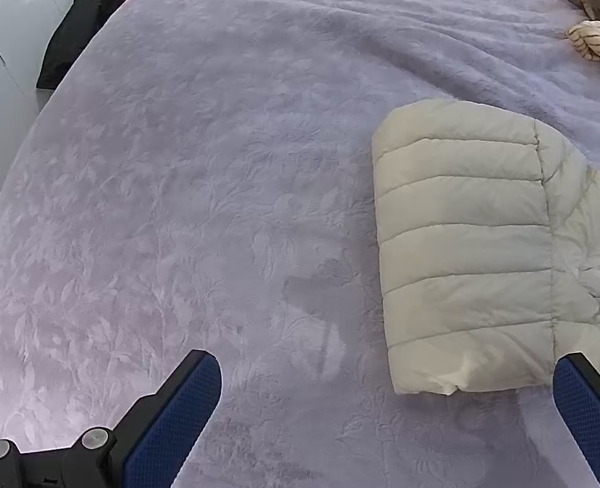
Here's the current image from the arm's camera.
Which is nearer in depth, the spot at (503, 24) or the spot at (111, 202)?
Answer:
spot at (111, 202)
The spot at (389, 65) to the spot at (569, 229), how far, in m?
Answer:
0.357
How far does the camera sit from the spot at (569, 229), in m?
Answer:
0.289
